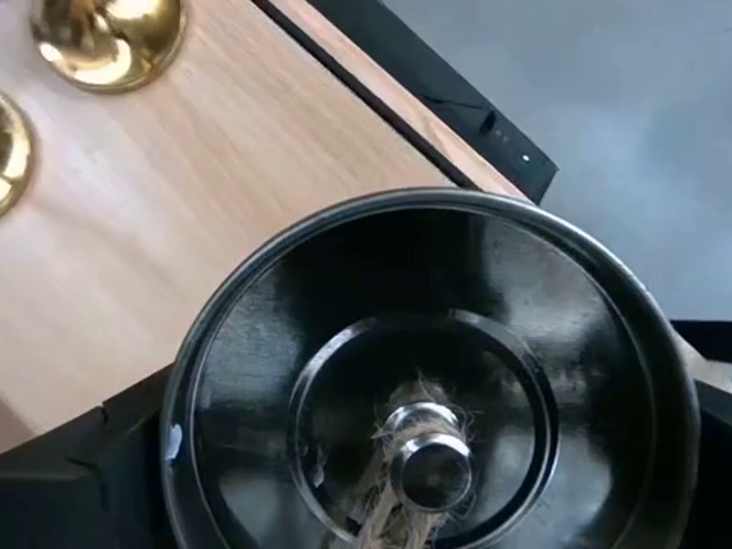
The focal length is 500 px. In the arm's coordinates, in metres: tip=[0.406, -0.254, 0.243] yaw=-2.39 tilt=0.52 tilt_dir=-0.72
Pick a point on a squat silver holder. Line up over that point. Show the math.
Squat silver holder: at (427, 372)
Going straight down, the gripper lands at: (417, 361)
Gap right in the image ≈ 0.000 m
Gap up in the image ≈ 0.000 m
Image right, in the arm's axes = (cos(yaw), sin(yaw)) = (cos(-2.39), sin(-2.39)) = (-0.731, -0.683)
Image up, in the arm's axes = (-sin(yaw), cos(yaw)) = (0.683, -0.731)
Move = gap right * image right + gap up * image up = 0.000 * (-0.731, -0.683) + 0.000 * (0.683, -0.731) = (0.000, 0.000) m
Goal = tip + move = (0.406, -0.254) + (0.000, 0.000) = (0.406, -0.254) m
Distance to move = sqrt(0.000^2 + 0.000^2) = 0.000 m
Lined up before the move (within 0.02 m)? 0.000 < 0.02, so yes
